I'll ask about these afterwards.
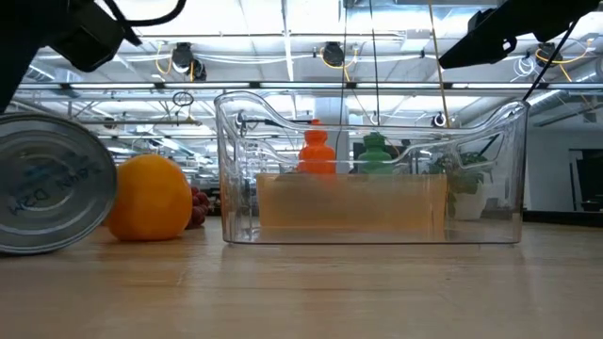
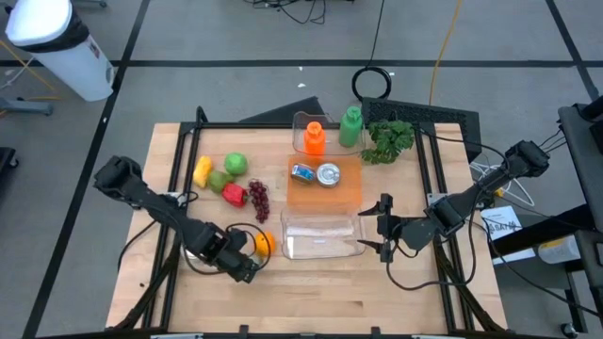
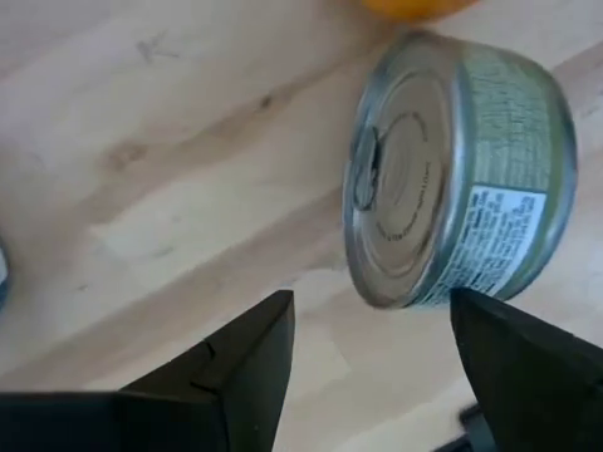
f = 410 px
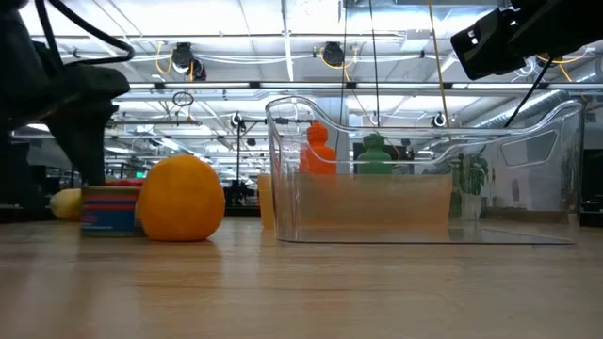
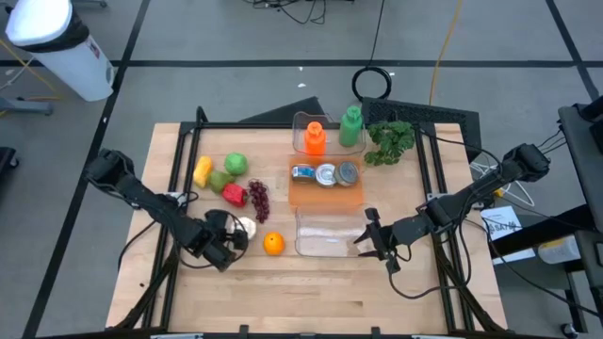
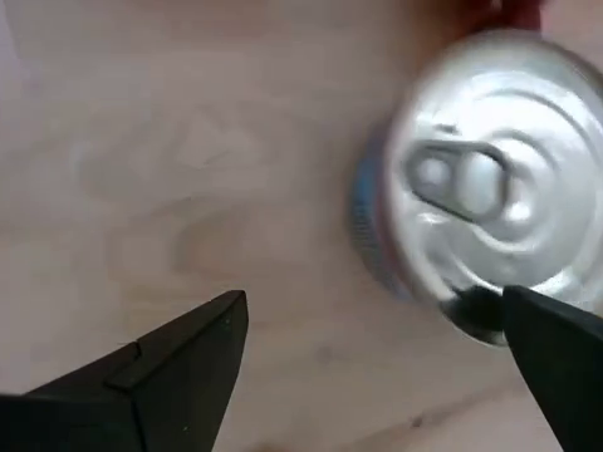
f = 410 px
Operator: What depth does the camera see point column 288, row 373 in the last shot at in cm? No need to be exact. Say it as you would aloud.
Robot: fourteen centimetres
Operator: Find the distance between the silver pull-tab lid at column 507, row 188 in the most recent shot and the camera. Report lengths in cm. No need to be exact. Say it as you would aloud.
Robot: eleven centimetres
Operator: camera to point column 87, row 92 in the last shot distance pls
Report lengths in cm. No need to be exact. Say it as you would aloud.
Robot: thirteen centimetres
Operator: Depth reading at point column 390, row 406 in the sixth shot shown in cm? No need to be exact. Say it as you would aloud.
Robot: fifteen centimetres
